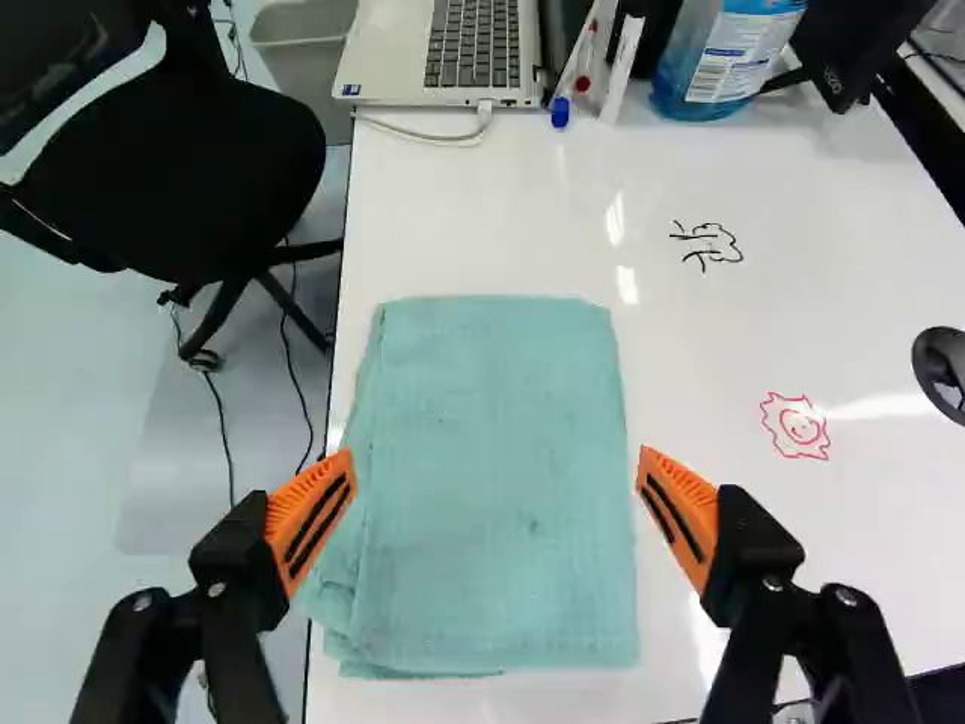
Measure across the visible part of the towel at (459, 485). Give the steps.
True size: about 24.4 cm
Endpoints: (451, 295), (468, 677)
Size in pixels = sqrt((468 - 451)^2 + (677 - 295)^2) = 382 px
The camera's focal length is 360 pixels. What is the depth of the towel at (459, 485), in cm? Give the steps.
Distance = focal length * true size / size in pixels = 360 * 24.4 / 382 = 23.0 cm
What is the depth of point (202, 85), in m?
0.684
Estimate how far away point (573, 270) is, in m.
0.311
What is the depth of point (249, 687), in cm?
8.0
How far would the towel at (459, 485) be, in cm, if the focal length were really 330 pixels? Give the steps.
Distance = focal length * true size / size in pixels = 330 * 24.4 / 382 = 21.1 cm
